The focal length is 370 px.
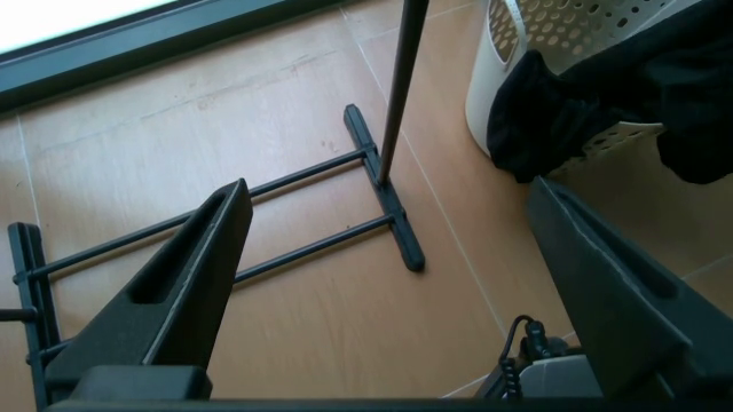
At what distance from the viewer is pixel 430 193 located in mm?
851

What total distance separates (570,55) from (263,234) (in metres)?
0.81

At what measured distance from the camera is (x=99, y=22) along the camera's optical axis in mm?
935

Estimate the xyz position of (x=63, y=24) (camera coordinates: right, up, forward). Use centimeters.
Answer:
(-74.6, 45.1, 92.2)

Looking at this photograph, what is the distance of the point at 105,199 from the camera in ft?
2.74

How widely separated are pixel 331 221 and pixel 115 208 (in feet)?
1.59

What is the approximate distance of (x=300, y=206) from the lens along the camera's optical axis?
0.84m

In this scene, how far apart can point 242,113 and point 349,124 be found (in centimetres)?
26.6

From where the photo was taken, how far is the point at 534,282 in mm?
773

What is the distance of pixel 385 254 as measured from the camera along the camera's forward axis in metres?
0.81

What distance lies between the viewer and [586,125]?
546 millimetres

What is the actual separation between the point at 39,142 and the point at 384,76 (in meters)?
0.84

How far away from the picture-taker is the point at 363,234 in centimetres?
82.7

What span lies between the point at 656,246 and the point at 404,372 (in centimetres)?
62.1

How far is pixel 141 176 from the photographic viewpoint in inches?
33.60

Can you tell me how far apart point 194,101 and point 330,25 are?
0.40 metres

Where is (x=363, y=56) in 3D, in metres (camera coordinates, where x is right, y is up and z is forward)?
(-0.001, 0.386, 0.963)

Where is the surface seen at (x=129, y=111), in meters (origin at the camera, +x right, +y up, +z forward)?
(-0.567, 0.230, 0.901)
